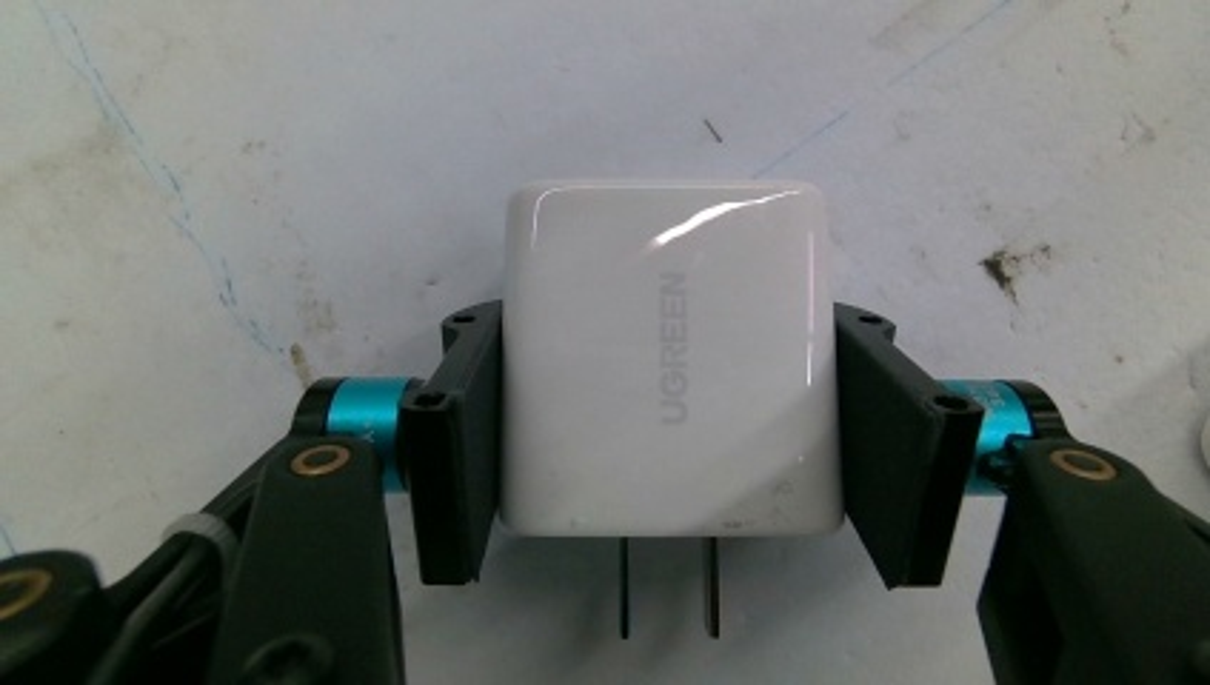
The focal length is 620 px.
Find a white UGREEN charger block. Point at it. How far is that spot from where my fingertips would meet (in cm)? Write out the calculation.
Where the fingertips would meet: at (658, 383), depth: about 11.4 cm
White UGREEN charger block: at (674, 426), depth: about 8.0 cm
Ahead = object depth - fingertip depth = 8.0 - 11.4 = -3.4 cm
Right of the fingertips: about -0.1 cm
Down from the fingertips: about 0.3 cm
Straight-line distance = sqrt(ahead^2 + right^2 + down^2) = sqrt((-3.4)^2 + (-0.1)^2 + 0.3^2) = 3.4 cm
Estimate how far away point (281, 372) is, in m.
0.11
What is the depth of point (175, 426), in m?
0.11
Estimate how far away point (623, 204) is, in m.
0.08
